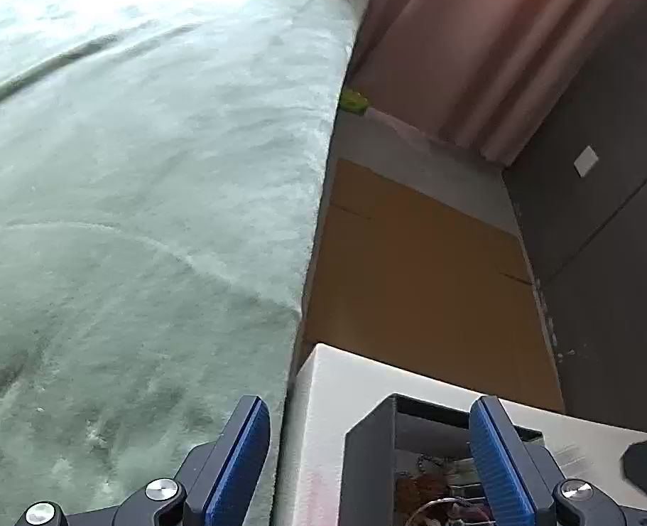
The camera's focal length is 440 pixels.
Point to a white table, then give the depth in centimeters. x=307, y=508, 20.6 cm
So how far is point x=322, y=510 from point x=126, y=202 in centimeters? 24.7 cm
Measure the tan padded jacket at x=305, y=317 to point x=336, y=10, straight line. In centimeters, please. tan padded jacket not visible
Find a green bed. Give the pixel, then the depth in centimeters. x=80, y=188, 29.1 cm
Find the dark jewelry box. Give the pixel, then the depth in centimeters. x=364, y=508, 18.6 cm
